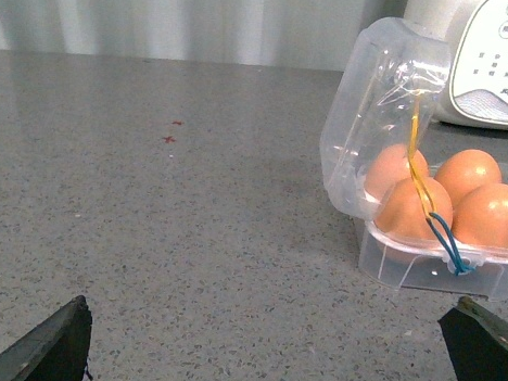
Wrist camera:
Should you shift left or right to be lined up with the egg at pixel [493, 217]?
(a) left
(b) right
b
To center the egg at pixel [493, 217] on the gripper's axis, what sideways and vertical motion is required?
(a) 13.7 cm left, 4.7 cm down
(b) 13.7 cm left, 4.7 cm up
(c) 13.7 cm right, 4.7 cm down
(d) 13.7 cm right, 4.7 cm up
c
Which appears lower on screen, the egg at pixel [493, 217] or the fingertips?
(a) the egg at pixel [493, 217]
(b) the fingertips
b
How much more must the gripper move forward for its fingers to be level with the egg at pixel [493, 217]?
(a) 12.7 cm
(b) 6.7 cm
a
